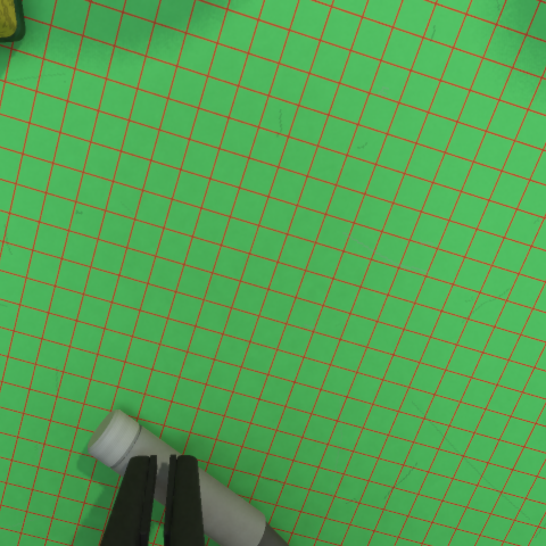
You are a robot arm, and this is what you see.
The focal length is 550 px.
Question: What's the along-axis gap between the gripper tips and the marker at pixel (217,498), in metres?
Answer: 0.005

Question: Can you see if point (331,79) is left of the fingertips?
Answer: no

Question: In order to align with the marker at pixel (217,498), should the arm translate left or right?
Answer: right

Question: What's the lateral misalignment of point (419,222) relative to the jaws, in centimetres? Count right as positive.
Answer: 7.0

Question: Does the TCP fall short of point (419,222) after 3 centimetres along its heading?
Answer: no

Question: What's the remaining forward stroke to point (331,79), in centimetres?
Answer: 1.7

